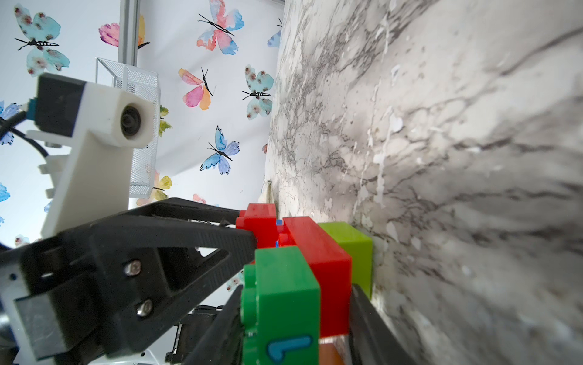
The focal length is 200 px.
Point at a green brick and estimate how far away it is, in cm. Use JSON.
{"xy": [280, 295], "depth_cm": 6.1}
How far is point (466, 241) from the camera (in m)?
0.064
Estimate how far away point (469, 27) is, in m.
0.070
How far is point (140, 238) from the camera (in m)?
0.096
